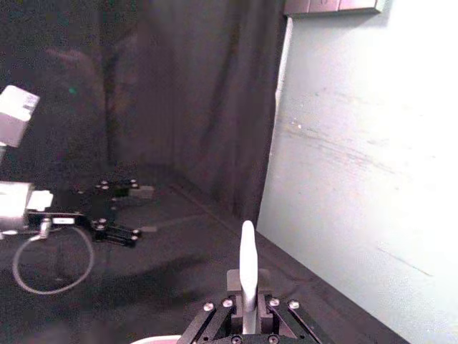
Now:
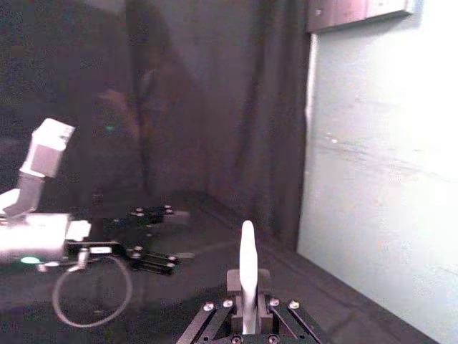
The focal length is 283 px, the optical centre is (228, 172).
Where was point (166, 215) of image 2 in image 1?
[131, 189]
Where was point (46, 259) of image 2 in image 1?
[5, 227]
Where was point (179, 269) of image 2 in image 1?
[142, 241]
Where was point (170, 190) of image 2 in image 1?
[135, 162]
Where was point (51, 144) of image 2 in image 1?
[14, 113]
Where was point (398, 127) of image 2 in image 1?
[357, 119]
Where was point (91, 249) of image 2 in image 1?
[54, 220]
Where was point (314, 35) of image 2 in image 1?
[290, 19]
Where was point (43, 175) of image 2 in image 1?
[4, 144]
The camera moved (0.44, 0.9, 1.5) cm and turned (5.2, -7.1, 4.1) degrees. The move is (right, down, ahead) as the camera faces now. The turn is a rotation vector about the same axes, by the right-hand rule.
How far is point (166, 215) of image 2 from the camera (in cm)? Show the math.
In image 1: (131, 189)
Lens distortion: small
With the camera's turn undone = (131, 189) rotated by (-5.2, 7.1, -4.1) degrees = (170, 220)
Disparity in y = 220 - 215 = 5 px, too small to triangulate
Depth: about 41.5 cm
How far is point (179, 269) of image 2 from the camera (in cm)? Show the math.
In image 1: (142, 241)
Lens distortion: small
With the camera's turn undone = (142, 241) rotated by (-5.2, 7.1, -4.1) degrees = (183, 271)
Disparity in x = 183 - 179 = 4 px, too small to triangulate
Depth: about 49.4 cm
